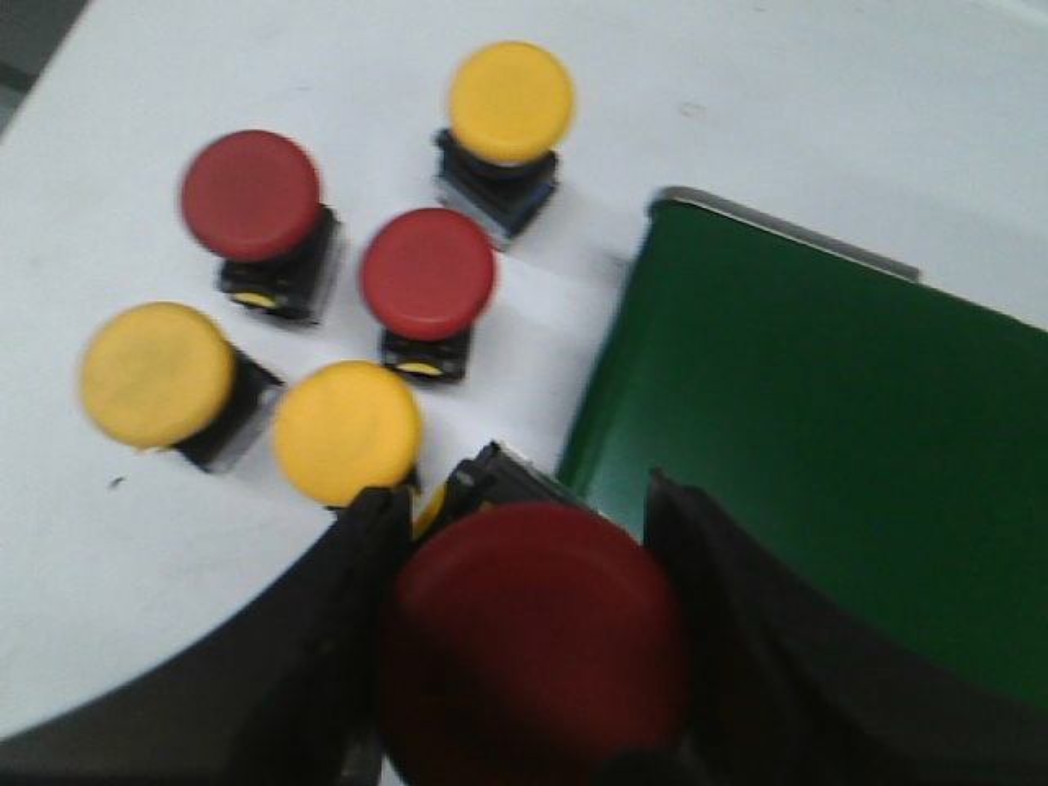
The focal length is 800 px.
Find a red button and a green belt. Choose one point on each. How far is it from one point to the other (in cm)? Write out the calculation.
Red button: at (534, 639), depth: about 9.6 cm
Green belt: at (785, 426), depth: about 22.5 cm
Offset across the image: about 7.3 cm
Depth offset = 22.5 - 9.6 = 12.9 cm
Straight-line distance = sqrt(offset across the image^2 + depth offset^2) = sqrt(7.3^2 + 12.9^2) = 14.8 cm
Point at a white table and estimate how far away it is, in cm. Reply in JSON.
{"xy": [853, 97], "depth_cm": 33.2}
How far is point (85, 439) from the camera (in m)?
0.275
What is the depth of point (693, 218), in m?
0.237
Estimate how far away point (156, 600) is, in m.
0.266
